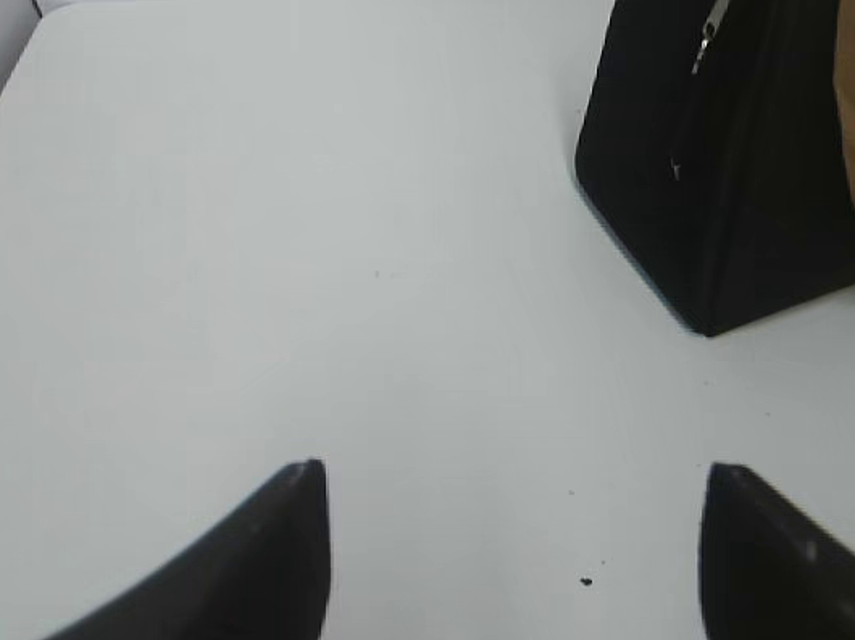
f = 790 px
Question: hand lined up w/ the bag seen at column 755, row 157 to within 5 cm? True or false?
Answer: False

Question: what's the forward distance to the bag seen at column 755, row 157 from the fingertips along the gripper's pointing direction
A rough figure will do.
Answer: Approx. 24 cm

